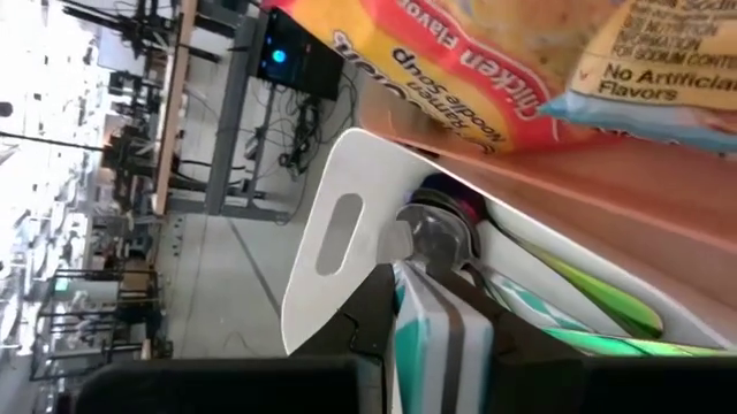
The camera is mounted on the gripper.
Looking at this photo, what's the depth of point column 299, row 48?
The depth of point column 299, row 48 is 202 centimetres.
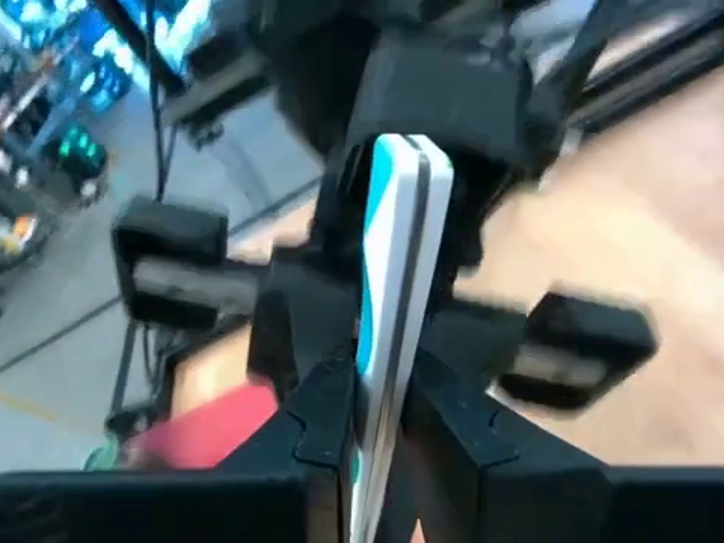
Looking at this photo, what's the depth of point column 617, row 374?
The depth of point column 617, row 374 is 17 centimetres.
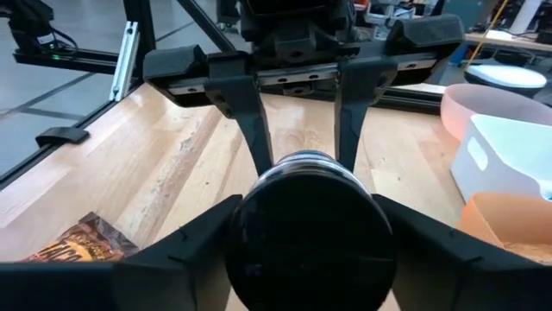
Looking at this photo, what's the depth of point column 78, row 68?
The depth of point column 78, row 68 is 57 centimetres.
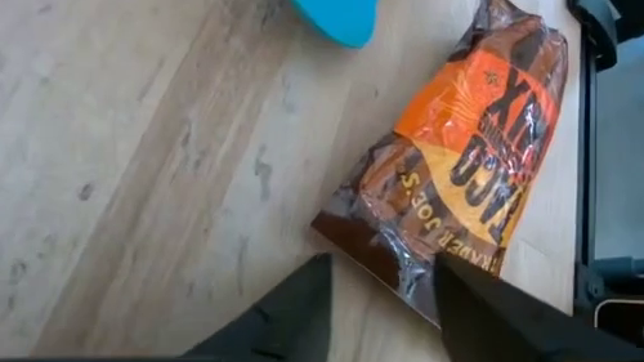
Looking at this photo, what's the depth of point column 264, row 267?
The depth of point column 264, row 267 is 10 centimetres.
